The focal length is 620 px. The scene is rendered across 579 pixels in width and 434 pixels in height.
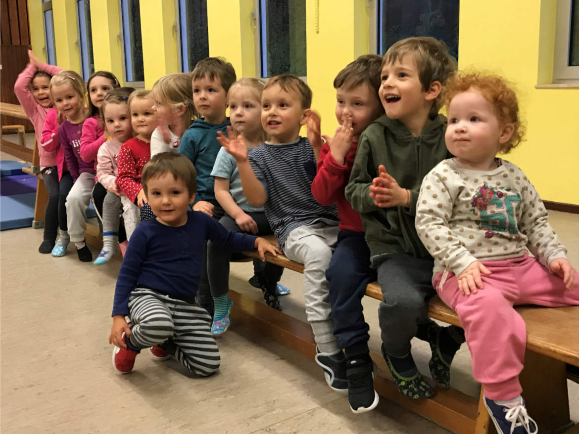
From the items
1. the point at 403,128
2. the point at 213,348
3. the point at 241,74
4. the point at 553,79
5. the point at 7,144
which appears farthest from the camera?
the point at 241,74

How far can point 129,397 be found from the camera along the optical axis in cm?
225

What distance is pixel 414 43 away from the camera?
1.99 meters

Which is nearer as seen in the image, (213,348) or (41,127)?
(213,348)

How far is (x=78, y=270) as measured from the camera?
13.1 ft

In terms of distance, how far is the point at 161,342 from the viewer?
2352 mm

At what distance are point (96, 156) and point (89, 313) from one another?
1.32 m

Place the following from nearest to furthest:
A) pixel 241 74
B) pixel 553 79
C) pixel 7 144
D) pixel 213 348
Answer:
pixel 213 348
pixel 553 79
pixel 7 144
pixel 241 74

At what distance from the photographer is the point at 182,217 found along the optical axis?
2.51m

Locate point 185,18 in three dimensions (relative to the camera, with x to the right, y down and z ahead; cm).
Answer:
(-156, -301, 935)

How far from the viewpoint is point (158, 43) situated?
31.6 ft

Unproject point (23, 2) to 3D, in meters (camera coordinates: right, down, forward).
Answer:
(-6.22, -5.01, 14.48)

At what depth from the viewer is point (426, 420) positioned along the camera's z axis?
6.62ft

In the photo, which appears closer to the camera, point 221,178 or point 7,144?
point 221,178

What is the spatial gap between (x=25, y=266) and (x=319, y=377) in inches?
101

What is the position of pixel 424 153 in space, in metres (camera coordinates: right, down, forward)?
(0.43, -0.20, 1.99)

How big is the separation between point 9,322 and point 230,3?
5788 mm

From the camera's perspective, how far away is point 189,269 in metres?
2.50

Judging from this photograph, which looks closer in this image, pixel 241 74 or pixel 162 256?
pixel 162 256

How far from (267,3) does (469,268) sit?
6.85 metres

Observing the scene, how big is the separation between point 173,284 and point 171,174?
44cm

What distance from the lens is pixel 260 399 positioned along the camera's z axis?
2188 mm

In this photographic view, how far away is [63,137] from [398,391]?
3185 mm
